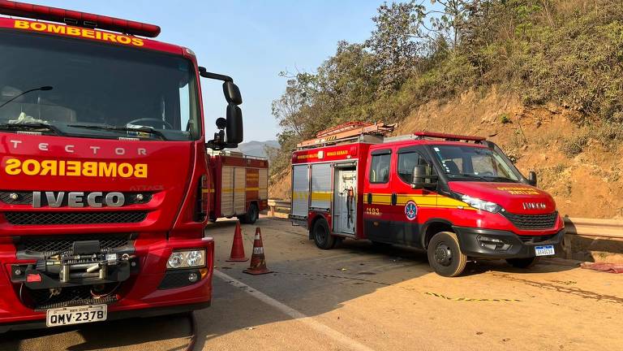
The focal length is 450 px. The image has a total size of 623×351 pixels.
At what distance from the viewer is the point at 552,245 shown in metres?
7.22

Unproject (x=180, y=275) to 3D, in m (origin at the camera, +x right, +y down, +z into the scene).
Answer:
(-1.22, 0.94, 4.21)

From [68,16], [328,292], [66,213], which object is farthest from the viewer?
[328,292]

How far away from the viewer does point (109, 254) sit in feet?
12.6

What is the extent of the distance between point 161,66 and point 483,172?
580cm

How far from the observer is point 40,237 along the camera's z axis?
149 inches

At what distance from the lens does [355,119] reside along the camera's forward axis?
26.4 meters

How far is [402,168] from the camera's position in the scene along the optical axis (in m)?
8.78

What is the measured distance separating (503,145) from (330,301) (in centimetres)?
1151

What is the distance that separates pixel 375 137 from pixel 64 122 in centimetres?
725

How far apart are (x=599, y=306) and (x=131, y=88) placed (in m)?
6.15

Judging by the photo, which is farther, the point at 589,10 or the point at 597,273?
the point at 589,10

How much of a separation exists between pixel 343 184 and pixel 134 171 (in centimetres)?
711

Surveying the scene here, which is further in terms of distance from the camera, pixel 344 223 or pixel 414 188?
pixel 344 223

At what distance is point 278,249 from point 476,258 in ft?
16.6

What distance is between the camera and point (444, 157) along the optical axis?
8.16 m

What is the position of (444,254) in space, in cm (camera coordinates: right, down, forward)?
(226, 134, 764)

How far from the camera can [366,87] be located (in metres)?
27.1

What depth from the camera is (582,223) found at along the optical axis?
8.54 m

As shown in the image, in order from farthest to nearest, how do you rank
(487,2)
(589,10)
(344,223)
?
1. (487,2)
2. (589,10)
3. (344,223)

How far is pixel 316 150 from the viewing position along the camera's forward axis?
38.4 ft

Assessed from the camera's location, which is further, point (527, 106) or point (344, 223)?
point (527, 106)

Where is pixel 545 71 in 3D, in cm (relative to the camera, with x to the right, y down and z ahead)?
(752, -335, 1449)
